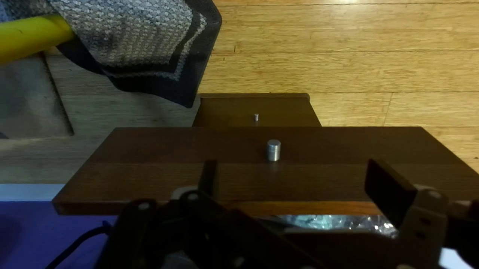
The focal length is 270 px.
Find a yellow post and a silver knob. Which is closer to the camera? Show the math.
Yellow post: pixel (31, 35), depth ~ 56.7 cm
Silver knob: pixel (274, 150), depth ~ 24.5 cm
Depths: 24.5 < 56.7
Closer: silver knob
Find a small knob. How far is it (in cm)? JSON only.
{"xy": [256, 117], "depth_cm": 74.0}
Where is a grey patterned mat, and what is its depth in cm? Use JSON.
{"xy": [138, 41], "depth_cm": 74.8}
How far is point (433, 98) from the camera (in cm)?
87.2
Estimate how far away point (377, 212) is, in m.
0.21
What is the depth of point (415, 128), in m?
0.30
